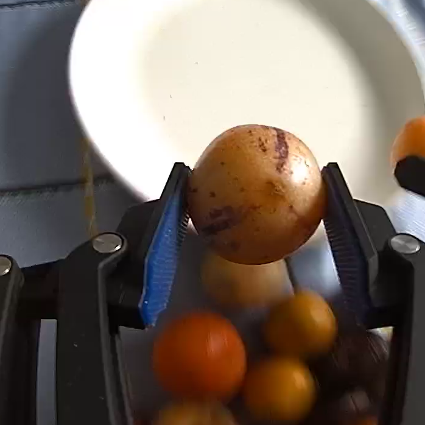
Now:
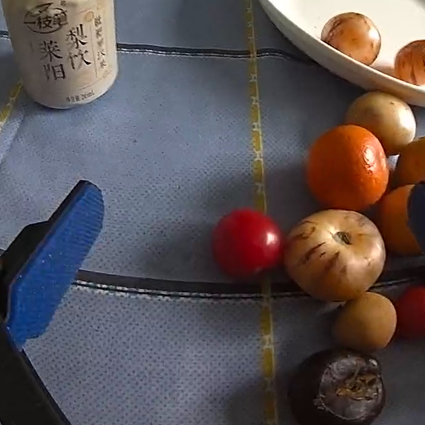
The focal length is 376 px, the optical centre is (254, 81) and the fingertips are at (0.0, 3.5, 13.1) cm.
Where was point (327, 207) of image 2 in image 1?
[179, 399]
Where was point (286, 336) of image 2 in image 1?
out of view
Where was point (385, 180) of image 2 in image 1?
[242, 363]
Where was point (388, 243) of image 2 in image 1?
[248, 423]
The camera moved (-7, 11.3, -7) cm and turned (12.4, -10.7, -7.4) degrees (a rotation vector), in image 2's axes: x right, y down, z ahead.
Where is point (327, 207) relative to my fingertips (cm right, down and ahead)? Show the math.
Match in image 1: (179, 399)
Lens distortion: too large to triangulate
Depth by eye ≈ 17.5 cm
Right of the camera ≈ 3.6 cm
Down from the camera ≈ 6.2 cm
From the fingertips = (right, down, depth) − fingertips = (3.6, 6.2, 17.5) − (0.0, 3.5, 13.1) = (3.6, 2.7, 4.4) cm
Between the fingers? no
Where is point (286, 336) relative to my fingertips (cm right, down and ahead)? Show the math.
Match in image 1: out of view, so can't triangulate
Depth by eye ≈ 13.8 cm
Right of the camera ≈ 1.4 cm
Down from the camera ≈ 11.3 cm
From the fingertips = (right, down, depth) − fingertips = (1.4, 11.3, 13.8) − (0.0, 3.5, 13.1) = (1.4, 7.8, 0.7) cm
Between the fingers? no
